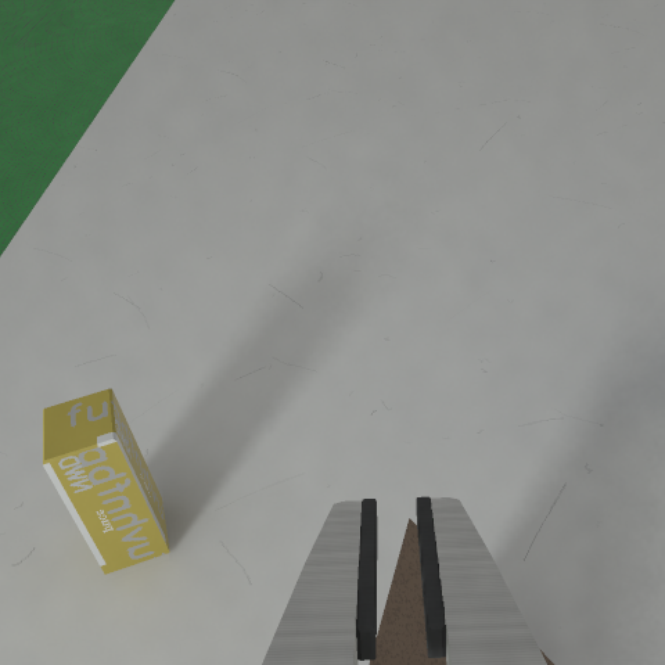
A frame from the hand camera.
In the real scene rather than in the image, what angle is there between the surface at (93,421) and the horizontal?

Roughly 0 deg.

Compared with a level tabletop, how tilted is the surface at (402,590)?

Roughly 59 deg.

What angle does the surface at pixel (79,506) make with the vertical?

Roughly 0 deg.

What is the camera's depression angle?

Roughly 38 deg.

